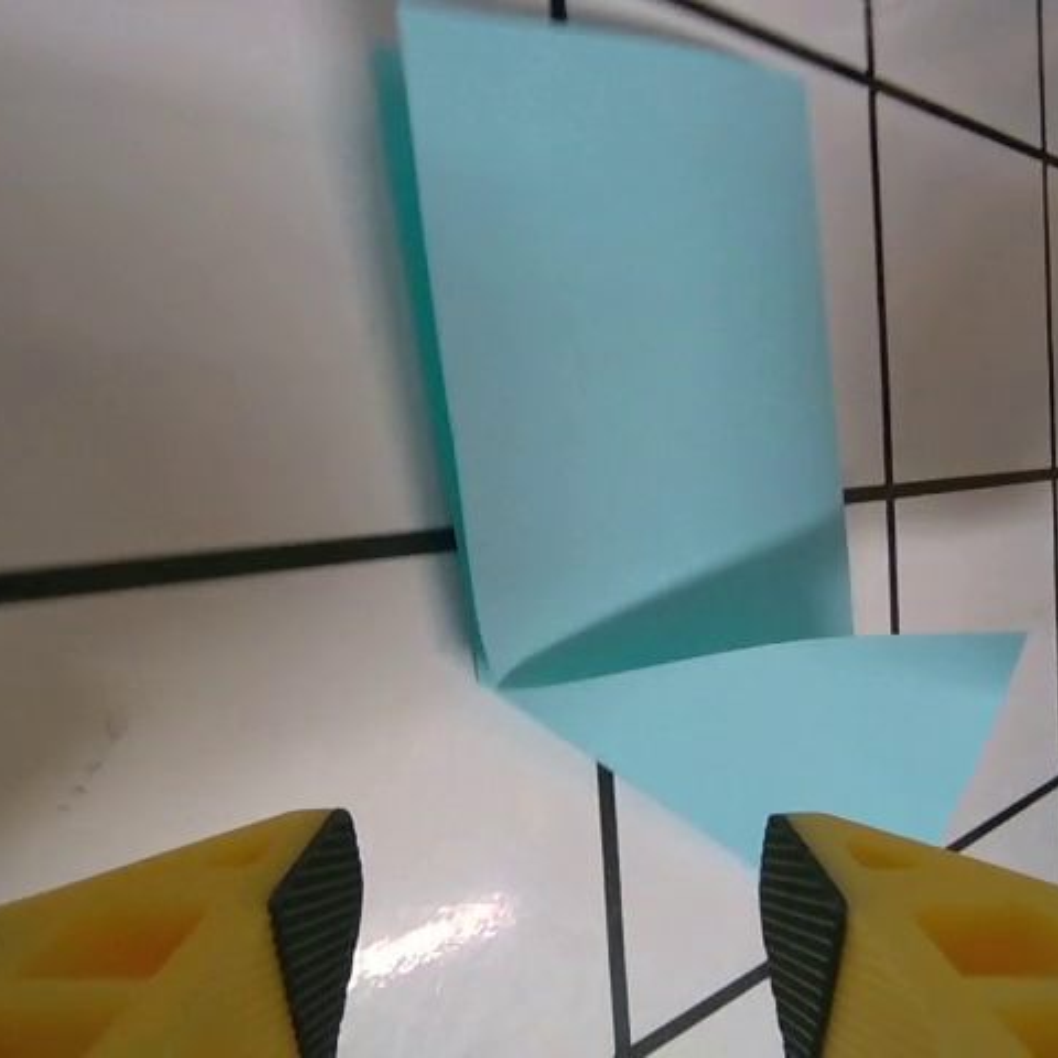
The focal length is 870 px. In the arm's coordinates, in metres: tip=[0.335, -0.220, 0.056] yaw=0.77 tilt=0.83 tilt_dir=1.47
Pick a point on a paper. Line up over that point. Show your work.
Paper: pixel (607, 188)
Spot straight below the gripper: (364, 775)
Offset right in the image ≈ 0.046 m
Offset up in the image ≈ 0.099 m
Image right, in the arm's axes = (cos(yaw), sin(yaw)) = (cos(0.77), sin(0.77)) = (0.718, 0.696)
Image up, in the arm's axes = (-sin(yaw), cos(yaw)) = (-0.696, 0.718)
Move = offset right * image right + offset up * image up = 0.046 * (0.718, 0.696) + 0.099 * (-0.696, 0.718) = (-0.036, 0.103) m
Goal = tip + move = (0.335, -0.220) + (-0.036, 0.103) = (0.299, -0.117) m
Length of the move = sqrt((-0.036)^2 + 0.103^2) = 0.109 m
Lined up before moving (within 0.02 m)? 0.109 >= 0.02, so no
